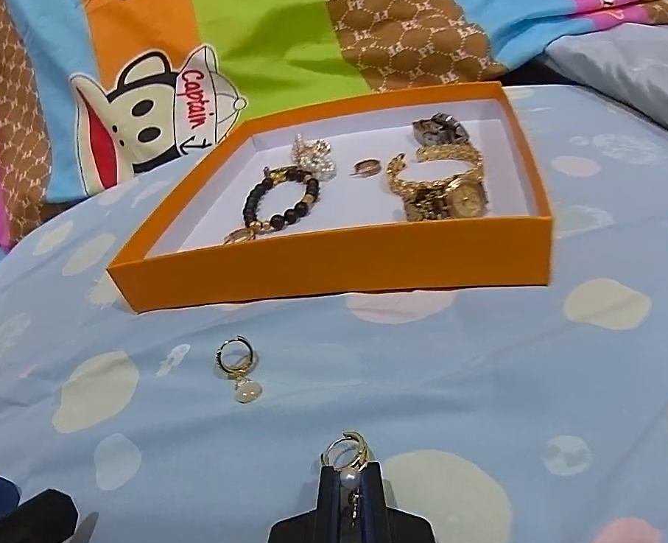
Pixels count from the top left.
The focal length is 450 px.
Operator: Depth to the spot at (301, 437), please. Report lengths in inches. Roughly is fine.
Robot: 6 in
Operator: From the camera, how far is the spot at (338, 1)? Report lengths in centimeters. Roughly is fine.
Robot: 46 cm
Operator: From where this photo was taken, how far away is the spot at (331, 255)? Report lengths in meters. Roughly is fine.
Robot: 0.18 m
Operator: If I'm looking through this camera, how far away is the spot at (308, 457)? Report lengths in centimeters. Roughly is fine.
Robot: 14 cm
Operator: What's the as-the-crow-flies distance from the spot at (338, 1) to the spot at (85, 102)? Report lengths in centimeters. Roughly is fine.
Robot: 32 cm
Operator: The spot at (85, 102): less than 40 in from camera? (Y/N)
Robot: Y
